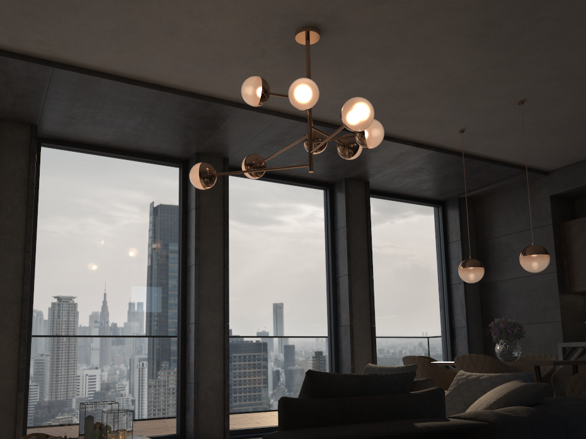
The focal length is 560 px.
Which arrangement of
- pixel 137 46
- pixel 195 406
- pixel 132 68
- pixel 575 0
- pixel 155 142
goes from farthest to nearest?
pixel 155 142 > pixel 195 406 > pixel 132 68 > pixel 137 46 > pixel 575 0

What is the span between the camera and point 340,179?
695 cm

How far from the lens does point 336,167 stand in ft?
21.4

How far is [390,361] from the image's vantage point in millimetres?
6998

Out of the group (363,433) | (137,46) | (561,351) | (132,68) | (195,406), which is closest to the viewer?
(363,433)

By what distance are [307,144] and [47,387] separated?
325cm

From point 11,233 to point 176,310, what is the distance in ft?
5.69

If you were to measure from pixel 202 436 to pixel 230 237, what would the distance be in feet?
7.11

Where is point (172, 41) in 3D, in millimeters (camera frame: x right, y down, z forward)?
(-848, -1247, 4065)

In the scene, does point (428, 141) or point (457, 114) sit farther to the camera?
point (428, 141)

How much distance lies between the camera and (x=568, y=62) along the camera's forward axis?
4465mm

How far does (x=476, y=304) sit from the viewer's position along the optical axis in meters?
7.60

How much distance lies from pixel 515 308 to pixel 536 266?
273cm

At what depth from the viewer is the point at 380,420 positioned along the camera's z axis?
2.07 meters

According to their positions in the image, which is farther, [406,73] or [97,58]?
[406,73]

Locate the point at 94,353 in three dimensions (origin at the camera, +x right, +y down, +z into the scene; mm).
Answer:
(-1920, 1291, 5273)

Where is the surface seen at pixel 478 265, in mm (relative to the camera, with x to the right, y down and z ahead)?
(1752, 436, 5254)

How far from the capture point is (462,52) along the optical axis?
4297mm

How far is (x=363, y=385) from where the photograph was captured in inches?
84.6

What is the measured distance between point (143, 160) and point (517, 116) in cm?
377

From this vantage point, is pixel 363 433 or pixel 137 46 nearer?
pixel 363 433

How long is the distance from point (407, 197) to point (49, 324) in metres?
4.80

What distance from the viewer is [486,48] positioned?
4.25 m
